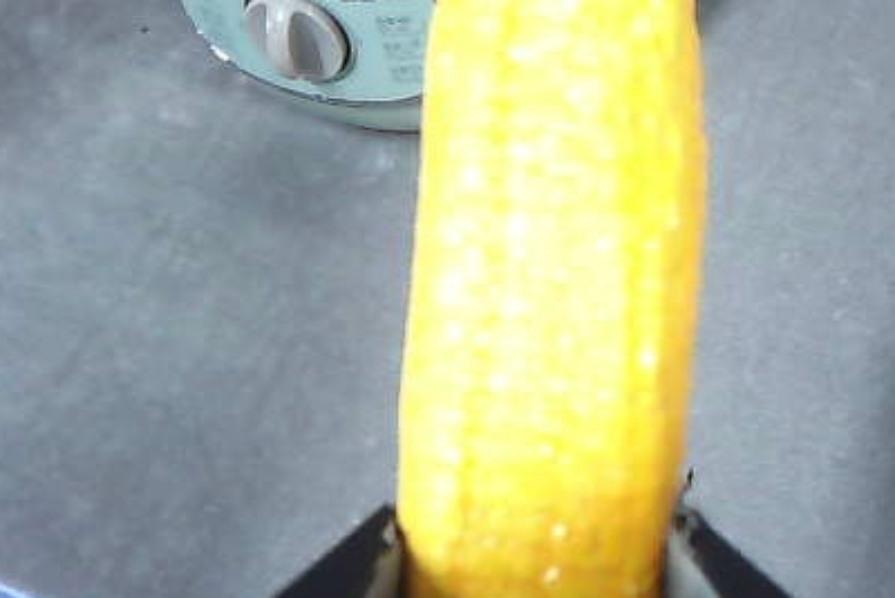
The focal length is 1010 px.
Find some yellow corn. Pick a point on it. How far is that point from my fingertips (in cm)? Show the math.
Where the fingertips would meet: pixel (542, 529), depth ≈ 13.4 cm
Yellow corn: pixel (558, 249), depth ≈ 11.3 cm
Forward = object depth - fingertip depth = 11.3 - 13.4 = -2.1 cm
Right of the fingertips ≈ 0.2 cm
Down from the fingertips ≈ -3.5 cm
Total distance = √(forward² + right² + down²) = √((-2.1)² + 0.2² + (-3.5)²) = 4.1 cm
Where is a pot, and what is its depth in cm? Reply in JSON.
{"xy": [368, 25], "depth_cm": 35.7}
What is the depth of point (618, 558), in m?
0.12
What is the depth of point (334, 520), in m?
0.38
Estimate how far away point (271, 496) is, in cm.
38.4
